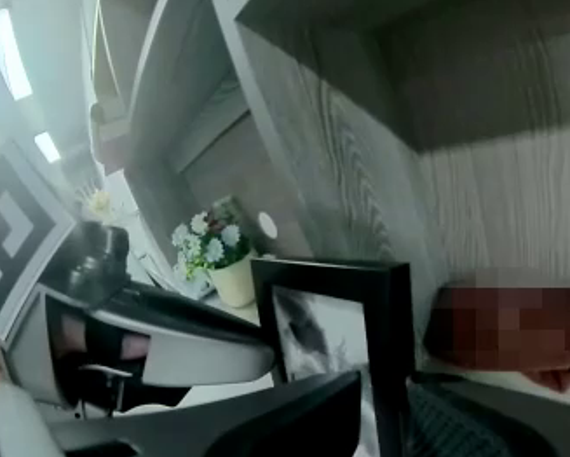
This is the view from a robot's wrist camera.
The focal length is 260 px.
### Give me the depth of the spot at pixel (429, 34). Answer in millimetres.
That's 151 millimetres.

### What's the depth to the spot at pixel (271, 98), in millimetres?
That's 124 millimetres.

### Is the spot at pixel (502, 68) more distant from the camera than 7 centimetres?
yes

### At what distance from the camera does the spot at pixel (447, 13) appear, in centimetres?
Its depth is about 13.4 centimetres.

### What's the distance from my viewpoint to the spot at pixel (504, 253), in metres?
0.169 metres, roughly.

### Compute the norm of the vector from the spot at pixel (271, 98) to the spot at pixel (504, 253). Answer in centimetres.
21.5 centimetres or so.

